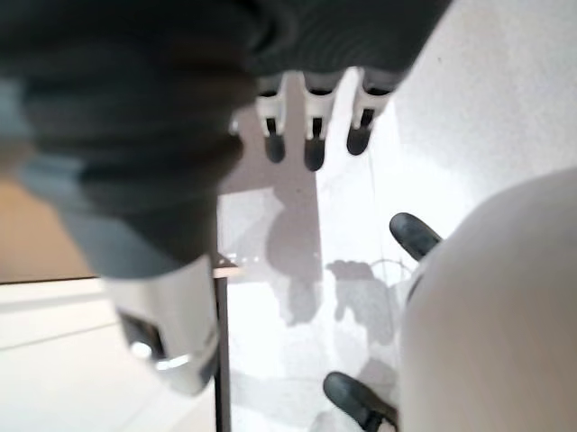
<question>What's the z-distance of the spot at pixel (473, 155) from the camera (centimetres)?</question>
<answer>57.5 centimetres</answer>
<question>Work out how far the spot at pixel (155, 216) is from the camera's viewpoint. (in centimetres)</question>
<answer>6.2 centimetres</answer>
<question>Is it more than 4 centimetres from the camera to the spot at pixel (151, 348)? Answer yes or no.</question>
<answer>yes</answer>
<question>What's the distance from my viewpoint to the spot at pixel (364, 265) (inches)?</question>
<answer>24.3 inches</answer>
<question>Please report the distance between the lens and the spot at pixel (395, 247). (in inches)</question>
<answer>23.6 inches</answer>
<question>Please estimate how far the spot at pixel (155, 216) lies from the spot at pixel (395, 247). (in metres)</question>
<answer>0.608 metres</answer>
